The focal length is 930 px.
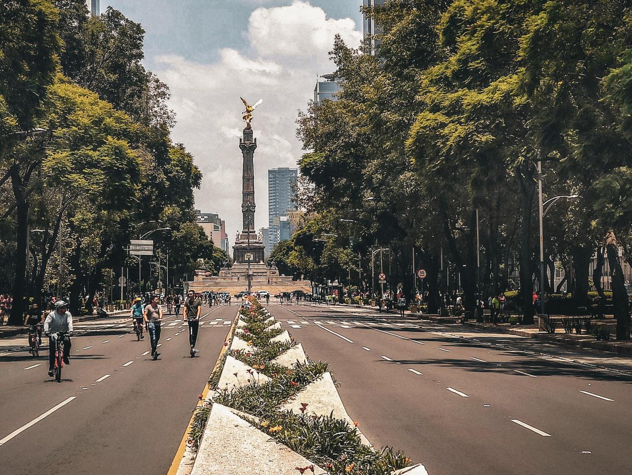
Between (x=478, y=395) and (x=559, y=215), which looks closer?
(x=478, y=395)

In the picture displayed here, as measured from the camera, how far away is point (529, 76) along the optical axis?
104 ft

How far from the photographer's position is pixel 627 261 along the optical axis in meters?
67.4

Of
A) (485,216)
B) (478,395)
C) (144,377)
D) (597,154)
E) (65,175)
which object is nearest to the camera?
(478,395)

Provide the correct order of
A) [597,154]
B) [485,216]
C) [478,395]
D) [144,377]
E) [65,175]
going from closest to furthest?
[478,395] < [144,377] < [597,154] < [65,175] < [485,216]

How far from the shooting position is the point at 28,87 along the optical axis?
132 ft

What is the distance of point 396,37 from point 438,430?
38.1m

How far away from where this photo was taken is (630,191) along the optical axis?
110 feet

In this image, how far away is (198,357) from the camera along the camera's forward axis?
3089 cm

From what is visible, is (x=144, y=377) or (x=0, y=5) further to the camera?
(x=0, y=5)

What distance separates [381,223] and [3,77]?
35.5 m

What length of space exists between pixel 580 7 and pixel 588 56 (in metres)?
2.36

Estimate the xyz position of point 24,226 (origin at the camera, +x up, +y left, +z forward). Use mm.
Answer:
(622, 16704, 52094)

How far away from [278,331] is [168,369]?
3.82m

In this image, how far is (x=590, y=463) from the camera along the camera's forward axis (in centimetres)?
1210

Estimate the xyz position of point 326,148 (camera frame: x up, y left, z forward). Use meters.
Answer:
(6.42, -0.73, 67.17)

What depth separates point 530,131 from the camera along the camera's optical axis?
126 feet

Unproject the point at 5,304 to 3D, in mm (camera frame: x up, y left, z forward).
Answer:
(-5612, 26153, 76546)

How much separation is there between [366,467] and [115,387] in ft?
50.9

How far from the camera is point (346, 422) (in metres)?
10.6

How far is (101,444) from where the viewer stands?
13.3 m

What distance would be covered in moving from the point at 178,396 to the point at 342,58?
53537 mm

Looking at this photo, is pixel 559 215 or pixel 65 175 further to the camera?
pixel 559 215
